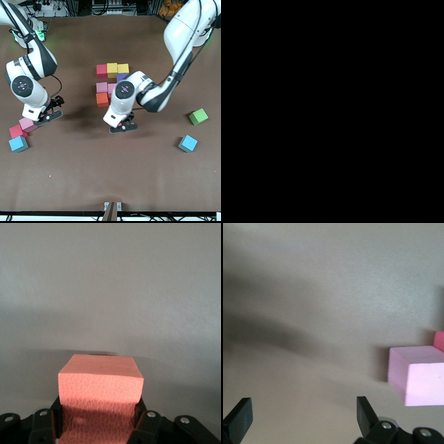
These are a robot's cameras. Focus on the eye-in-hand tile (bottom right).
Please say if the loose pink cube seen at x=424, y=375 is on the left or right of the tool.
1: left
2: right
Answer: 2
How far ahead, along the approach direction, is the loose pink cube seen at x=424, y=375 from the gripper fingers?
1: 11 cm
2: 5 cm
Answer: 2
